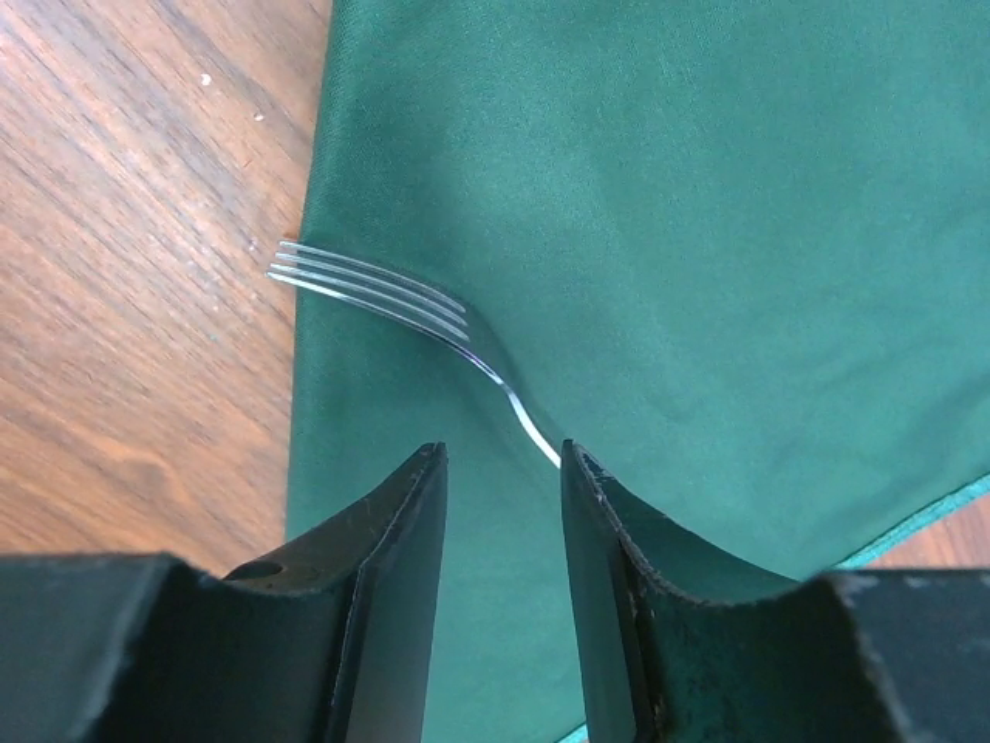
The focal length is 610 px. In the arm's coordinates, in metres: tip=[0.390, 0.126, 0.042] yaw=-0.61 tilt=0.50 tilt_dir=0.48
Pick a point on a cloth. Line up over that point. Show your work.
Cloth: at (709, 209)
Where the gripper would land: (478, 403)
Gap right in the picture: about 0.065 m
Gap up in the picture: about 0.052 m
Picture right, in the arm's axes = (cos(yaw), sin(yaw)) = (cos(-0.61), sin(-0.61)) = (0.820, -0.573)
Picture up, in the arm's axes = (-sin(yaw), cos(yaw)) = (0.573, 0.820)
Move = gap right * picture right + gap up * picture up = 0.065 * (0.820, -0.573) + 0.052 * (0.573, 0.820) = (0.083, 0.005) m
Target = tip + move = (0.390, 0.126) + (0.083, 0.005) = (0.473, 0.131) m
Distance to move = sqrt(0.083^2 + 0.005^2) = 0.083 m
Lined up already (within 0.02 m)? 0.083 >= 0.02, so no
